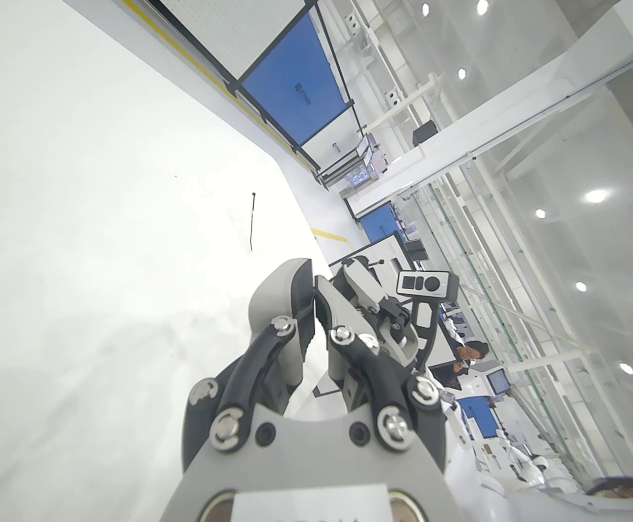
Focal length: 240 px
| range to pixel column 501, row 223 | 404.4 cm. |
| Euclidean distance pixel column 298, row 365 to pixel column 85, row 174 | 26.3 cm. |
| larger camera distance pixel column 298, row 365 or pixel column 445, row 229 | Pixel column 445, row 229. |
| camera-to-pixel column 359, row 268 distance | 20.5 cm. |
| d(pixel column 445, row 229, pixel column 366, row 372) | 538.1 cm. |
| pixel column 553, row 236 camera depth | 337.3 cm. |
| pixel column 366, row 372 distance to camera | 7.9 cm. |
| dist pixel column 553, row 236 to pixel column 359, row 268 | 489.3 cm. |
